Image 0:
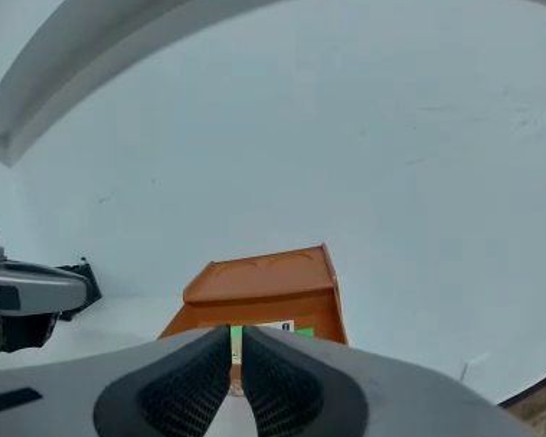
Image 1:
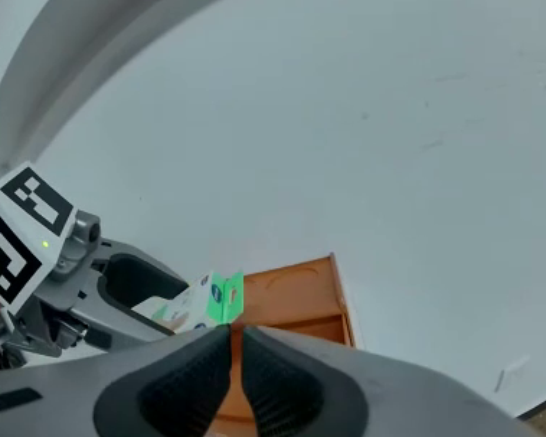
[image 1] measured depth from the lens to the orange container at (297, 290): 340 mm.
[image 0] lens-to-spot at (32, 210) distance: 599 mm.
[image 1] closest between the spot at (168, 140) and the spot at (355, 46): The spot at (355, 46).
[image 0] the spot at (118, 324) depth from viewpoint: 462 mm.
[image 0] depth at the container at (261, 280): 413 mm.
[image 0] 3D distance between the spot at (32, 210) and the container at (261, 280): 1036 mm.
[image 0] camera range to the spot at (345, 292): 518 mm.
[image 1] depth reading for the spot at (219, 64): 381 mm.
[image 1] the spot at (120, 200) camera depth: 477 mm.
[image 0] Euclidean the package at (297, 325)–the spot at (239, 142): 401 mm.
